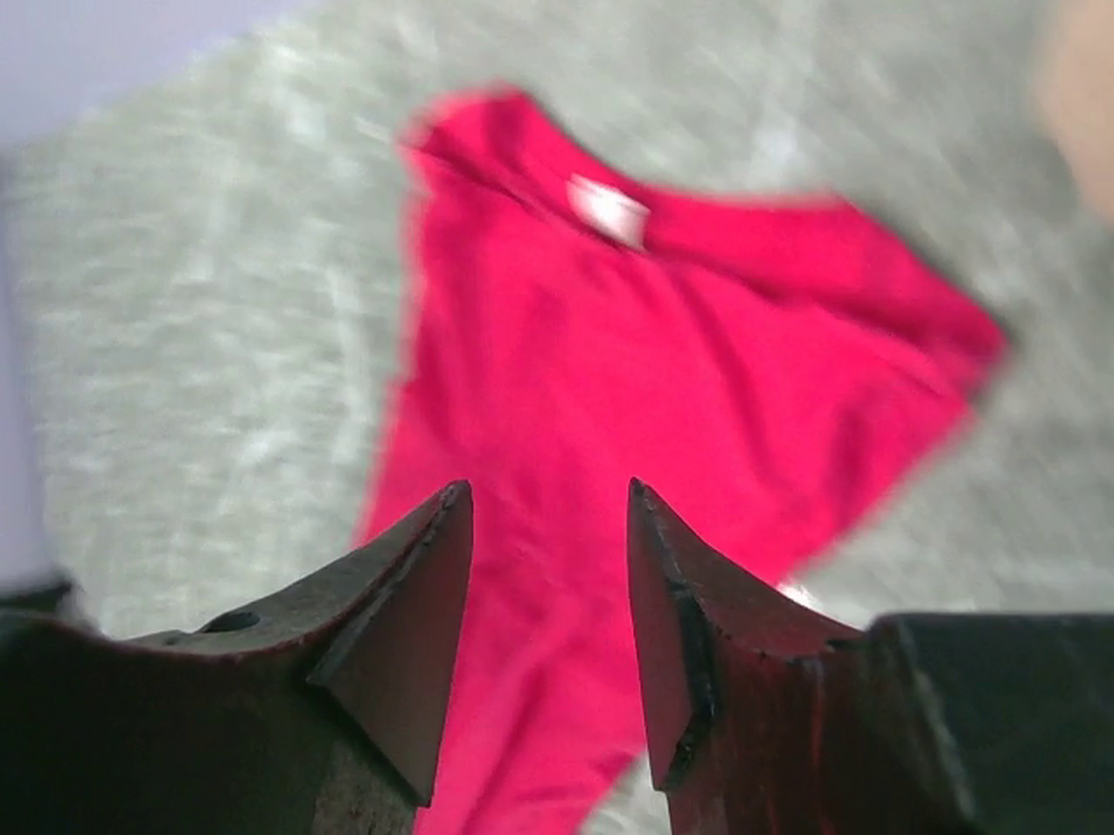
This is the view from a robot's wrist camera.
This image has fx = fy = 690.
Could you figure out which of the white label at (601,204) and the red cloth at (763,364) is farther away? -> white label
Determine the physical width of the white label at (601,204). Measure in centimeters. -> 2.1
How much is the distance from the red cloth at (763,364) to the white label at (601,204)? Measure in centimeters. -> 11.1
